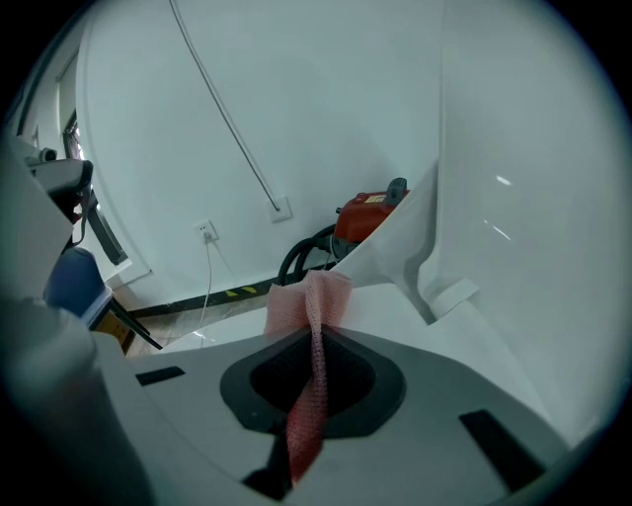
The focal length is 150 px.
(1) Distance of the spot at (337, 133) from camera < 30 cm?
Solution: Nope
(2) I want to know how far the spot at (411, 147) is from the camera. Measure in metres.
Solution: Approx. 0.499 m
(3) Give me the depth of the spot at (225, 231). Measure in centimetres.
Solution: Approx. 57.9 cm
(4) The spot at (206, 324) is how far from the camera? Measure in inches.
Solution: Approx. 25.5 in
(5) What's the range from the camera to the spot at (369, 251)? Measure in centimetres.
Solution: Approx. 14.8 cm
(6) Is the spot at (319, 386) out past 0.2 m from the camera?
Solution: Nope
